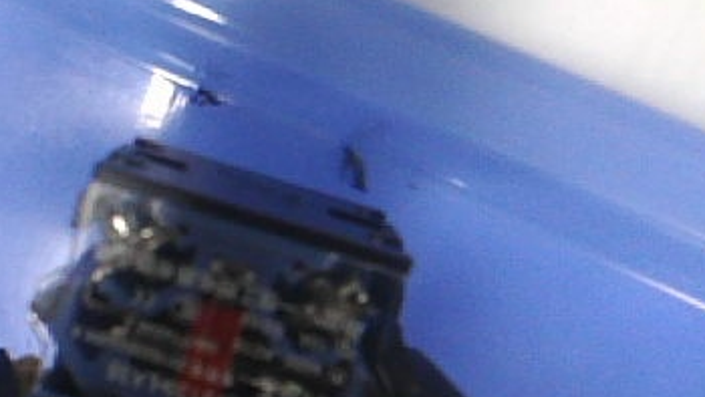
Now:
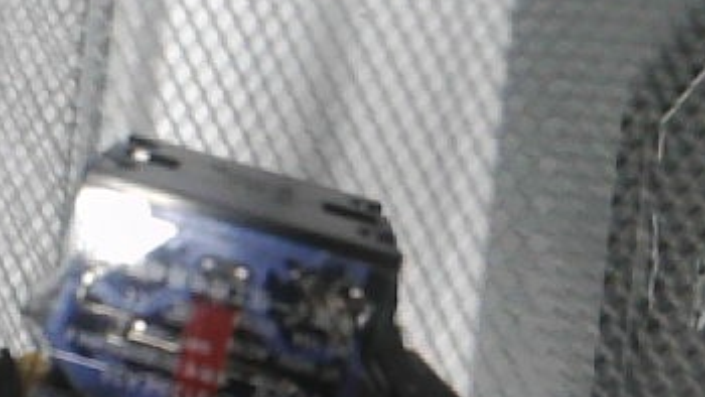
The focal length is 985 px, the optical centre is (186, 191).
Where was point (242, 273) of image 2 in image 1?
moved
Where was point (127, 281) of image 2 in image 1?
moved
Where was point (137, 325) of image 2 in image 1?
moved
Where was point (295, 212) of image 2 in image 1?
moved
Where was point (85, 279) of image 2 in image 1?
moved
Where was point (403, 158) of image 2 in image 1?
out of view
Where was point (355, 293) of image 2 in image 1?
moved
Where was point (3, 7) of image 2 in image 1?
out of view
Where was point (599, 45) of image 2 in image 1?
out of view
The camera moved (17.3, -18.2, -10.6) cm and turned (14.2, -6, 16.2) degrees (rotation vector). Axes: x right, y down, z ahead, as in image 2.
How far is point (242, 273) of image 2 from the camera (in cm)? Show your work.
In image 1: it moved, so can't triangulate
Estimated depth: about 10.8 cm
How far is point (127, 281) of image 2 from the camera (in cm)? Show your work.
In image 1: it moved, so can't triangulate
Estimated depth: about 10.9 cm
